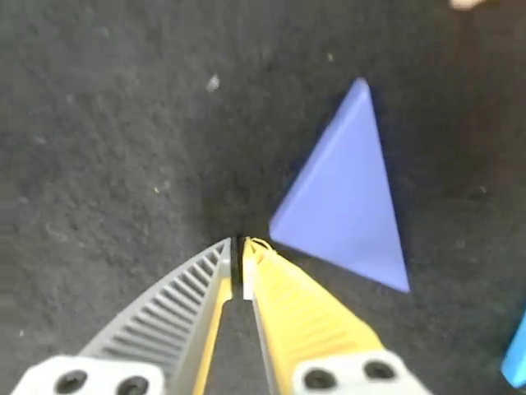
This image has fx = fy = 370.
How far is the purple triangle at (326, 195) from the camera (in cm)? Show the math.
Real size ~ 3.1 cm
Edges: (279, 205), (387, 184)
Size in pixels = sqrt((387 - 279)**2 + (205 - 184)**2) = 110 px
Depth = focal length * real size / size in pixels = 370 * 3.1 / 110 = 10.4 cm
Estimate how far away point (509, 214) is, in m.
0.11
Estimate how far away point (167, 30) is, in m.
0.09
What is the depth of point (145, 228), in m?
0.11
